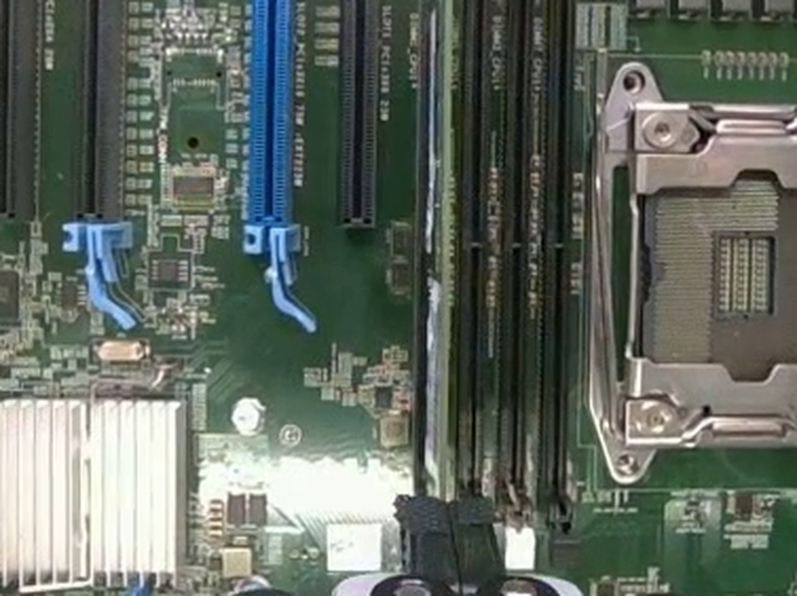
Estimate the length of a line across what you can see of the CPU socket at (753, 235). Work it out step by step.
Actual span ≈ 8.4 cm
Opposite edges: (753, 104), (753, 447)
Span in the image = 447 - 104 = 343 px
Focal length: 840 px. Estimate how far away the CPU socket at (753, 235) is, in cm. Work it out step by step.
Distance from the camera = focal length · actual span / span in the image = 840 · 8.4 / 343 = 20.6 cm
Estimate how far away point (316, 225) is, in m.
0.204
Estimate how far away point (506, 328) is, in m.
0.204
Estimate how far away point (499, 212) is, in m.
0.204
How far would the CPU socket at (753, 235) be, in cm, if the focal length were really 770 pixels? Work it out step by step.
Distance from the camera = focal length · actual span / span in the image = 770 · 8.4 / 343 = 18.9 cm
